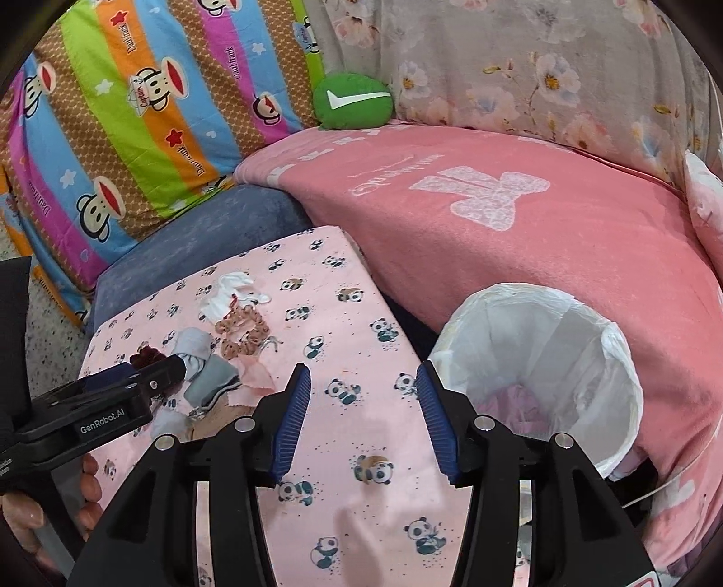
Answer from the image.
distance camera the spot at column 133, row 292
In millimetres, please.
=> About 533 mm.
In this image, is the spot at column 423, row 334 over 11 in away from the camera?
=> Yes.
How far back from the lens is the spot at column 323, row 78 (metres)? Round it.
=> About 0.96 m.
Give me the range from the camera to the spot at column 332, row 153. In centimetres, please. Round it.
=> About 75 cm.
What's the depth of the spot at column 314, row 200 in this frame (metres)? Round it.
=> About 0.64 m.
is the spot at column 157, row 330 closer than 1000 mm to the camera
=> Yes.
